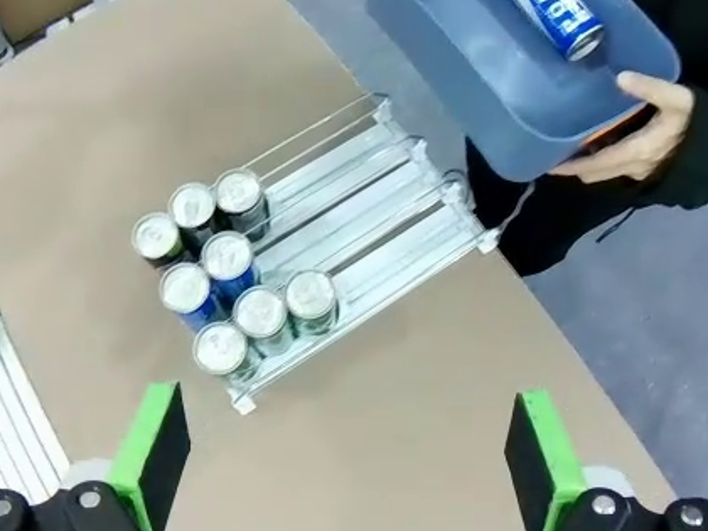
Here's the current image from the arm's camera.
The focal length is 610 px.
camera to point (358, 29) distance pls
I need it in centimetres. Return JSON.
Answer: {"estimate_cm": 193.3}
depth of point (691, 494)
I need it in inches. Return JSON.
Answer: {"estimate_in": 59.9}
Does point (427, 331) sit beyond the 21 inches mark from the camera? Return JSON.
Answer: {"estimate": true}
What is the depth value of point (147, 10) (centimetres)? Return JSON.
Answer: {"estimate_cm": 87.2}
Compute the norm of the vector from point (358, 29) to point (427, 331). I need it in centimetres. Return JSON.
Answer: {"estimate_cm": 148.7}
